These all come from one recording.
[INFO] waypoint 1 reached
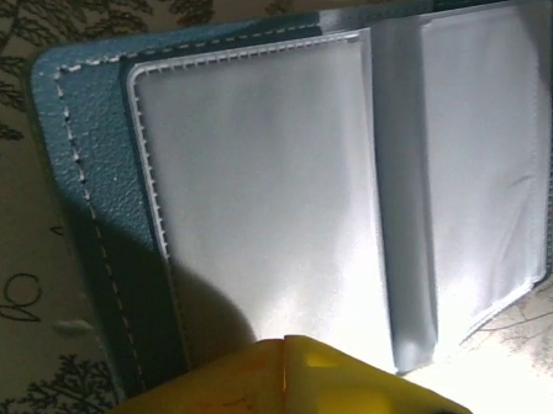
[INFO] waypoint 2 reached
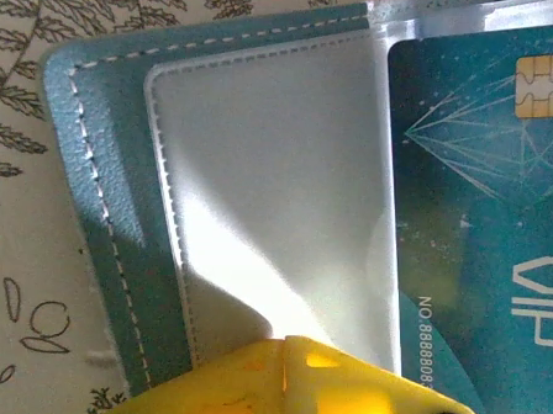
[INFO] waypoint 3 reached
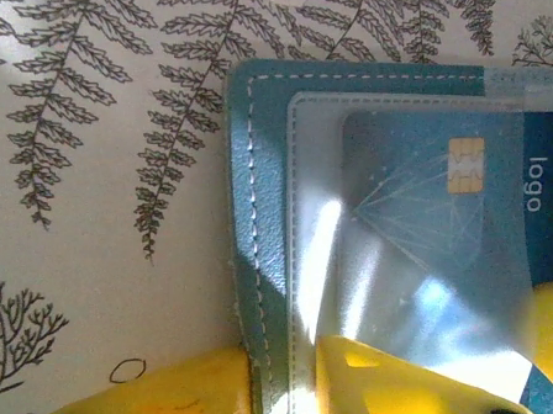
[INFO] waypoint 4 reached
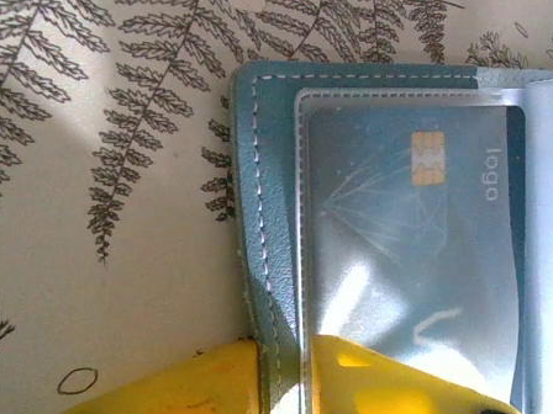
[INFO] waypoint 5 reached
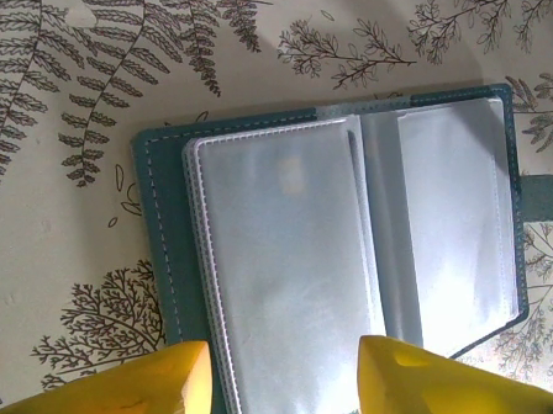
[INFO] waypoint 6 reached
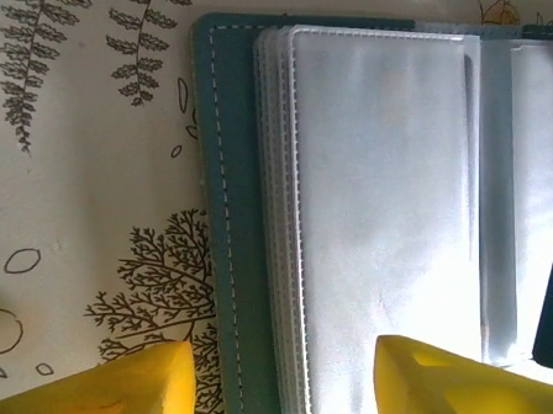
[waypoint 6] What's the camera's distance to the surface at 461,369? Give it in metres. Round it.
Around 0.08 meters.

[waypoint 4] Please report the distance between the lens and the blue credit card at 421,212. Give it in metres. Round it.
About 0.10 meters.

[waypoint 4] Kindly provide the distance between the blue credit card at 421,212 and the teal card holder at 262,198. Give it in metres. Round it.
Roughly 0.04 meters.

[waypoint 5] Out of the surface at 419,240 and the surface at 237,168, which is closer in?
I'd say the surface at 237,168.

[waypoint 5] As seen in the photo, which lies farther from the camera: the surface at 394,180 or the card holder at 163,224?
The surface at 394,180 is deeper.

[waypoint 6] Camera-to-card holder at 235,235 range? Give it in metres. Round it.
The camera is 0.10 meters from the card holder at 235,235.

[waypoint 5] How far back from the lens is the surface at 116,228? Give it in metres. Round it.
The surface at 116,228 sits about 0.13 meters away.

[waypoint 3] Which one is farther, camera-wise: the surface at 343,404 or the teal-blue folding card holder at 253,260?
The teal-blue folding card holder at 253,260, I'd say.

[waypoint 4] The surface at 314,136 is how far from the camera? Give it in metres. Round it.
It's about 0.09 meters away.

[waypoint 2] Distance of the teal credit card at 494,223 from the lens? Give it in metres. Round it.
I'd say 0.09 meters.

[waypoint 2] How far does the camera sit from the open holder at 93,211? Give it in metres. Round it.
I'd estimate 0.07 meters.

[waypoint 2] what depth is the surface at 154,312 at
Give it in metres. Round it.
Maybe 0.08 meters.

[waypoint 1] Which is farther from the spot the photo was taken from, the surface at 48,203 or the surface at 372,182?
The surface at 372,182 is the more distant one.

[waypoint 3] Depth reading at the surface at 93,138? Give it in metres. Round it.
Close to 0.08 meters.

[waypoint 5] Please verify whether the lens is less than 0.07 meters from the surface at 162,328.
No.

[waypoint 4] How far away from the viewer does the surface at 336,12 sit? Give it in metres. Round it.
0.10 meters, roughly.

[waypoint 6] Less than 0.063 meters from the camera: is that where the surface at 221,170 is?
No.

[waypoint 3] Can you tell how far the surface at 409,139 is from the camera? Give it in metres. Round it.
0.09 meters or so.

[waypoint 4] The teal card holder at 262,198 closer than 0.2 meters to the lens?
Yes.

